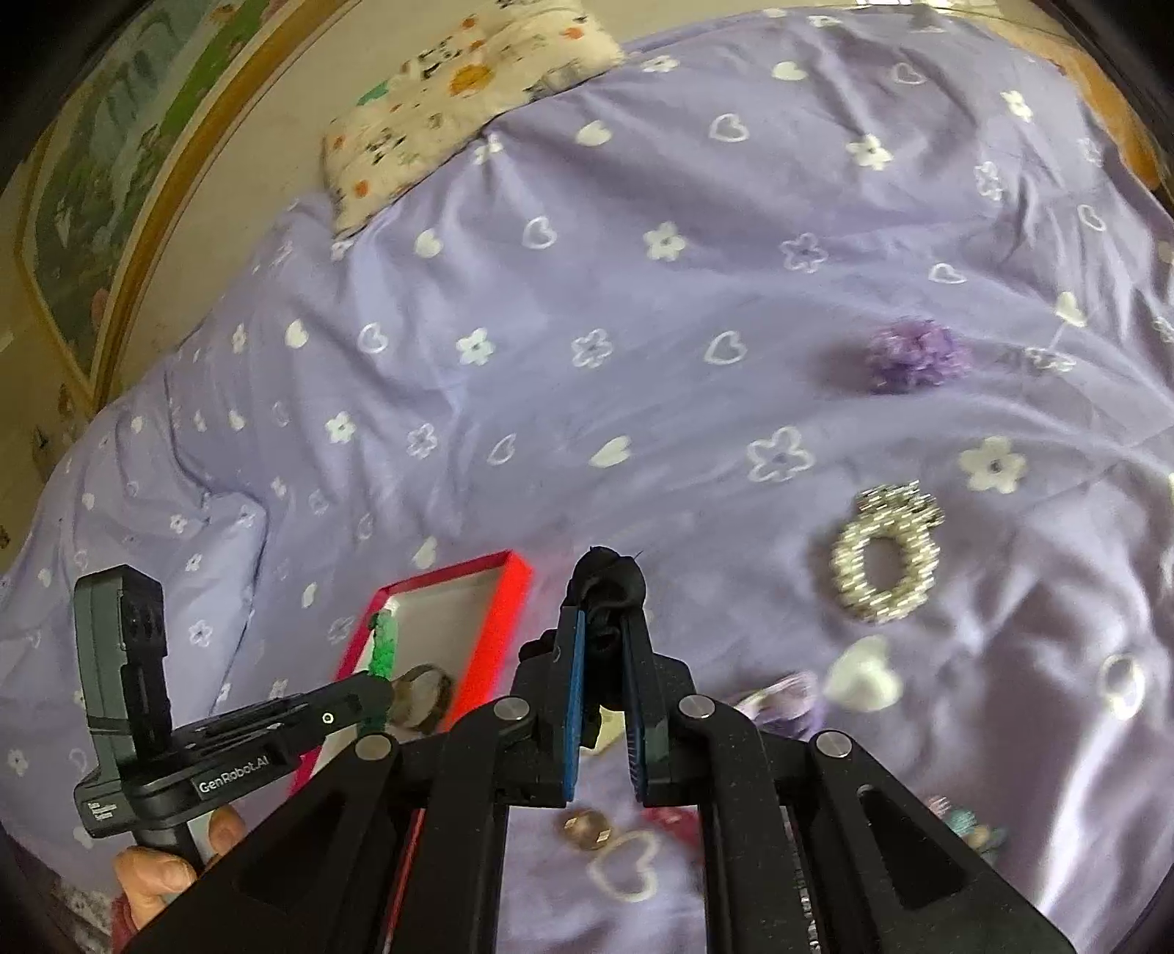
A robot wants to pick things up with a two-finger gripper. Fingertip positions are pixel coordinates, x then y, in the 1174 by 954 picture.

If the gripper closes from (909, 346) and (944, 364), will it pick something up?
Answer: No

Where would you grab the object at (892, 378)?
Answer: [[867, 368], [971, 349]]

